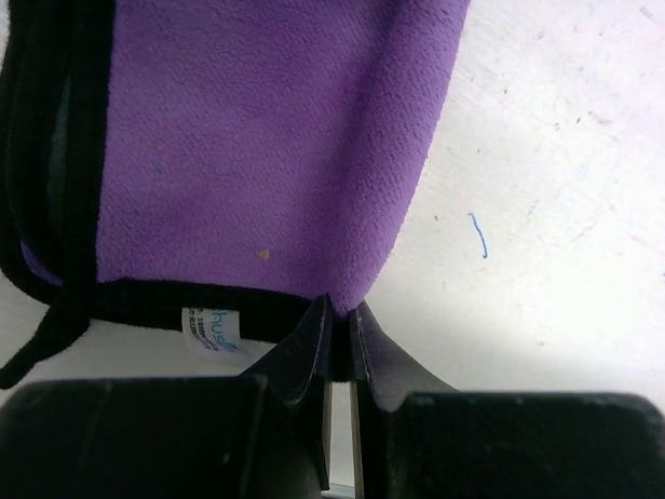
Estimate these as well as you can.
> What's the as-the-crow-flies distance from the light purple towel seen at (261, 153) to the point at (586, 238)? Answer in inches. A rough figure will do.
~7 in
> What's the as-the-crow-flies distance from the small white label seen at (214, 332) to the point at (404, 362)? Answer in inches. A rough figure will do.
~4 in
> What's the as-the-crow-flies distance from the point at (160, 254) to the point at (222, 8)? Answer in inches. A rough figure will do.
~3 in
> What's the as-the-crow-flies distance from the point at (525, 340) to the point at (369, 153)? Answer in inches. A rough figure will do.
~6 in
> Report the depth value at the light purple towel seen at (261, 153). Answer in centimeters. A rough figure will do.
~16 cm
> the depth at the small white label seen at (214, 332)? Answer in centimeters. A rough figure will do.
~16 cm
